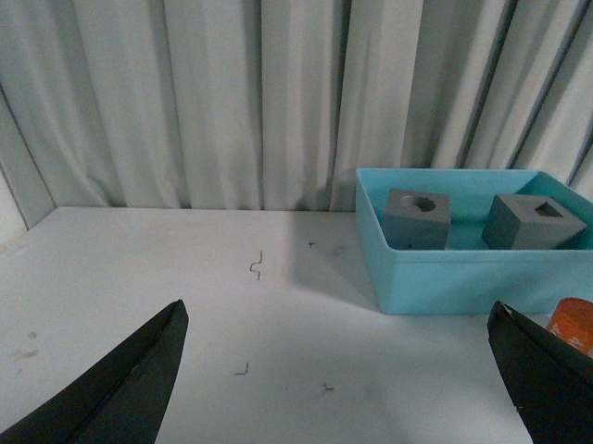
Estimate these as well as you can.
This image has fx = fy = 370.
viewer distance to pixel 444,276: 0.418 metres
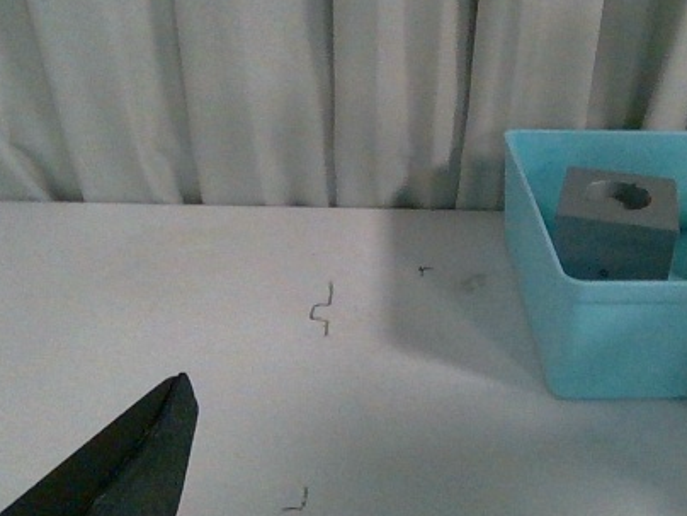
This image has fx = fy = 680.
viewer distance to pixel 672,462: 0.407 metres
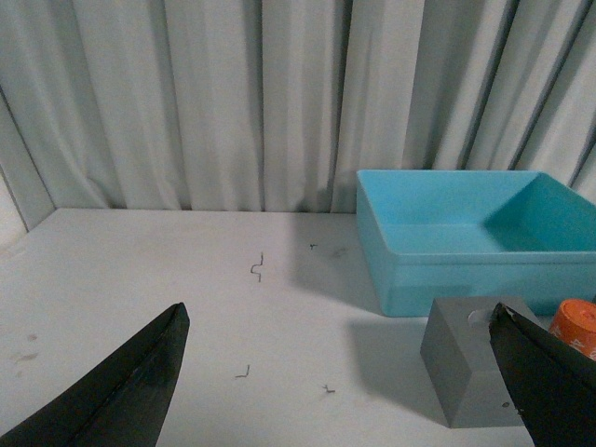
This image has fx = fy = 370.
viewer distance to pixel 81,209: 0.679 metres
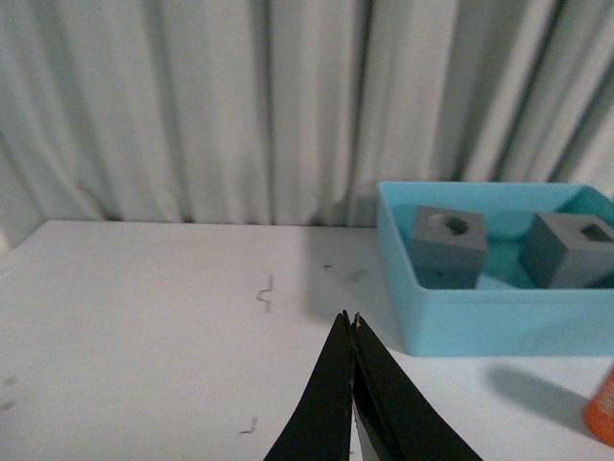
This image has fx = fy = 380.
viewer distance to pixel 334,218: 0.631 metres
